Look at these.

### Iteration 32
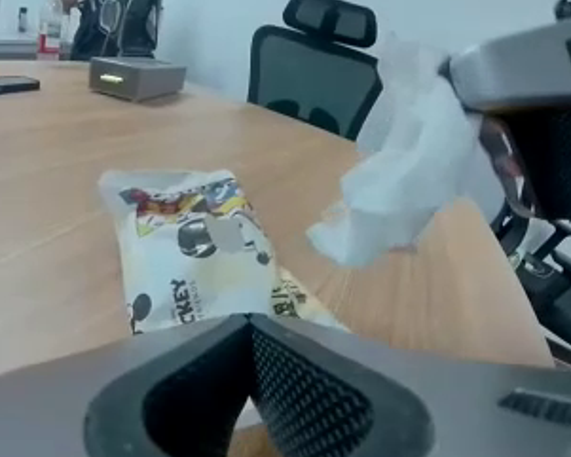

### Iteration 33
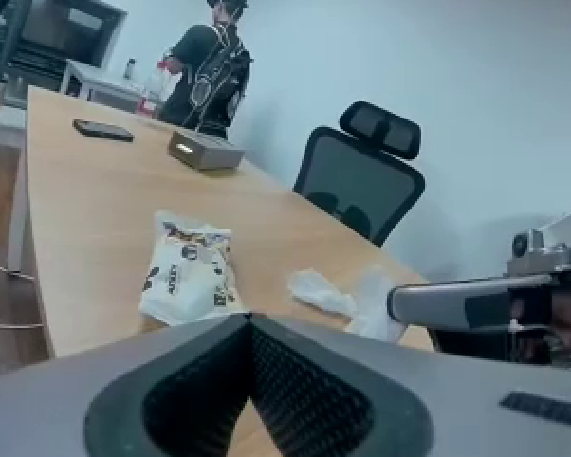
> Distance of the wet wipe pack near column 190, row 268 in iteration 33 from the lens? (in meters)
0.279 m.
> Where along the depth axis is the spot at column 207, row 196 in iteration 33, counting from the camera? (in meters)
0.576 m.
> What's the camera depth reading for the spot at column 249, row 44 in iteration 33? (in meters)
2.205 m.
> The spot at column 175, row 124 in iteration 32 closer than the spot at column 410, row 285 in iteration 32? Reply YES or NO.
NO.
